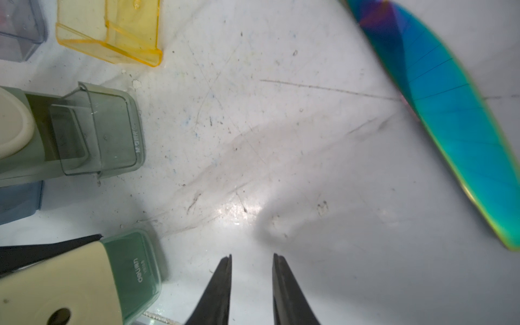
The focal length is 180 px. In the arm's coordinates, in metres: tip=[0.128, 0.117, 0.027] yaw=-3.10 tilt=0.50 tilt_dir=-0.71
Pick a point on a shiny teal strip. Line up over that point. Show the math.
Shiny teal strip: at (450, 112)
Going straight down, the gripper lands at: (265, 245)
Offset right in the image ≈ 0.076 m
Offset up in the image ≈ 0.072 m
Image right, in the arm's axes = (cos(yaw), sin(yaw)) = (cos(-3.10), sin(-3.10)) = (-0.999, -0.042)
Image up, in the arm's axes = (-sin(yaw), cos(yaw)) = (0.042, -0.999)
Move = offset right · image right + offset up · image up = 0.076 · (-0.999, -0.042) + 0.072 · (0.042, -0.999) = (-0.073, -0.075) m
Goal = tip + move = (0.128, 0.117) + (-0.073, -0.075) = (0.055, 0.042) m
Distance to move = √((-0.073)² + (-0.075)²) = 0.105 m
Lined up before the move (within 0.02 m)? 0.105 ≥ 0.02, so no
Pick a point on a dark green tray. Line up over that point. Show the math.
Dark green tray: at (132, 267)
Going straight down, the gripper lands at: (265, 245)
Offset right in the image ≈ -0.092 m
Offset up in the image ≈ -0.025 m
Image right, in the arm's axes = (cos(yaw), sin(yaw)) = (cos(-3.10), sin(-3.10)) = (-0.999, -0.042)
Image up, in the arm's axes = (-sin(yaw), cos(yaw)) = (0.042, -0.999)
Move = offset right · image right + offset up · image up = -0.092 · (-0.999, -0.042) + (-0.025) · (0.042, -0.999) = (0.091, 0.029) m
Goal = tip + move = (0.128, 0.117) + (0.091, 0.029) = (0.219, 0.146) m
Distance to move = √(0.091² + 0.029²) = 0.096 m
Lined up before the move (within 0.02 m)? 0.096 ≥ 0.02, so no
